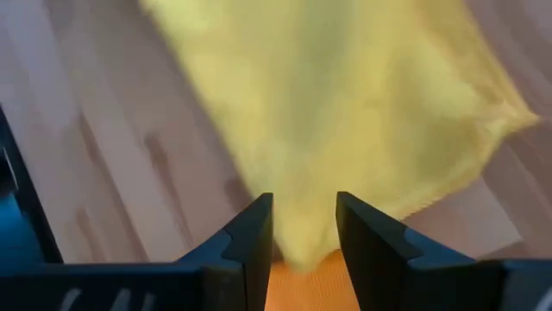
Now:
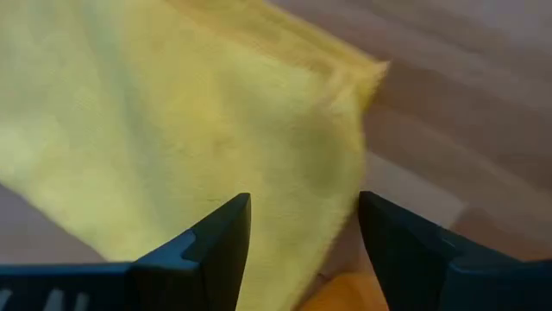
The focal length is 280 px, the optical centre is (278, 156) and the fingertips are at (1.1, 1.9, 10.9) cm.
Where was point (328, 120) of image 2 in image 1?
[475, 130]
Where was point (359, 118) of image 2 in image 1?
[498, 139]
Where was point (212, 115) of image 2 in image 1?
[376, 79]
